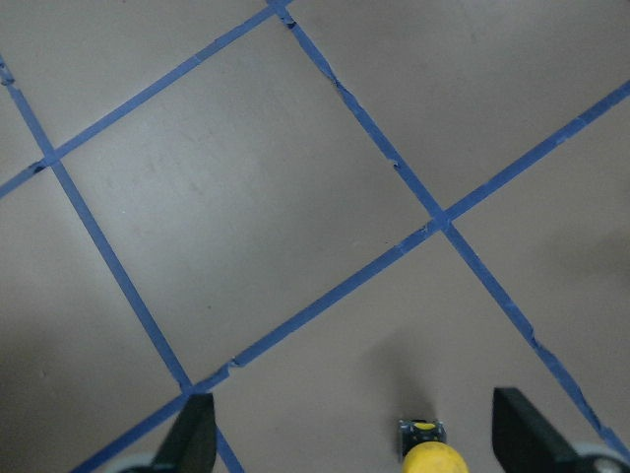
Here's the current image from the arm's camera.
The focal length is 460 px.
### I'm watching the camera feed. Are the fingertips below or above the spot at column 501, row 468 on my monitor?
Above

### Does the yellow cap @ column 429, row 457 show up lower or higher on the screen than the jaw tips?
Lower

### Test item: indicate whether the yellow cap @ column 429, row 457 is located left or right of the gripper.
Right

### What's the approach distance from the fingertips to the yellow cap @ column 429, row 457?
About 14.6cm

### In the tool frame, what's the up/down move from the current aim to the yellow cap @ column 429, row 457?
11.2cm down

